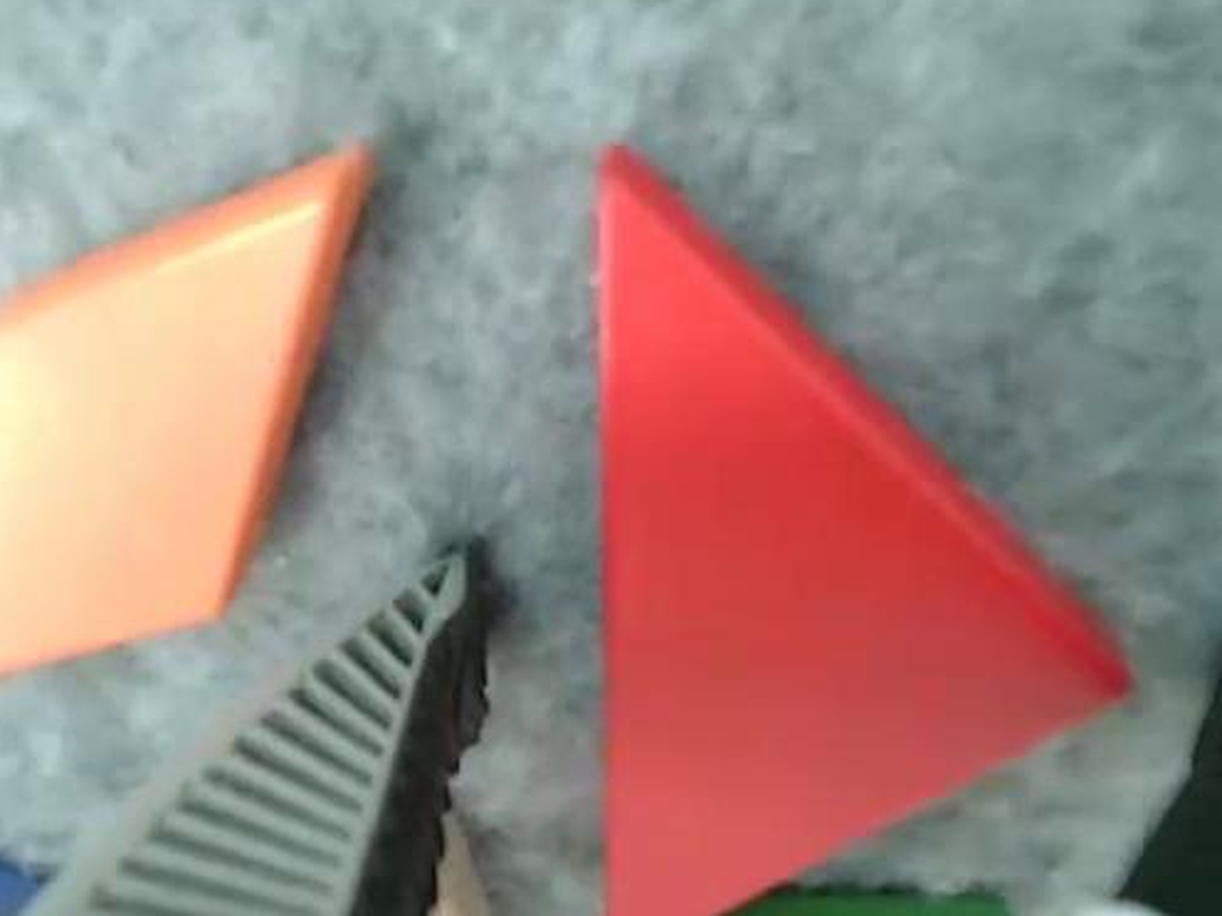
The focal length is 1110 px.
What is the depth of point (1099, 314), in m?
0.090
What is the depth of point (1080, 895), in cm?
13.1
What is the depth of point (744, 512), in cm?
9.3
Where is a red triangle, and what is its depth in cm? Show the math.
Pixel: (764, 566)
Endpoints: (603, 555), (1033, 550)
Size in pixels = sqrt((1033 - 603)^2 + (555 - 550)^2) = 430 px
Actual size: about 3.7 cm
Depth = focal length * actual size / size in pixels = 1110 * 3.7 / 430 = 9.6 cm
